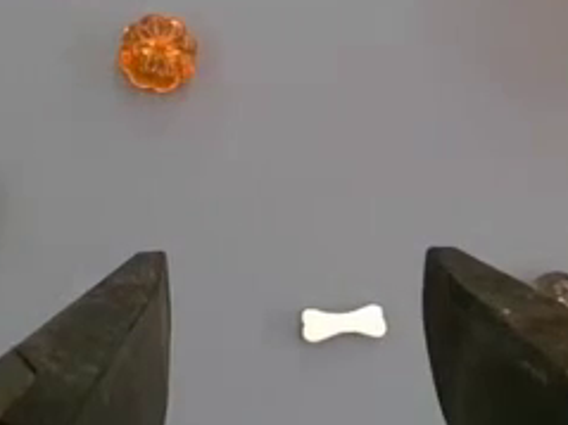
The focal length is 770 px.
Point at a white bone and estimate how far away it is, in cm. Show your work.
Pixel: (343, 324)
Endpoints: (299, 327), (385, 320)
Size in pixels = √((385 − 299)² + (327 − 320)²) = 86 px
Real size ≈ 2.6 cm
Distance from the camera = focal length × real size / size in pixels = 770 × 2.6 / 86 = 23.3 cm
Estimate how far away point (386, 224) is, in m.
0.237
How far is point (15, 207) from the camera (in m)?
0.213
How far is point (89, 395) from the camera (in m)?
0.067
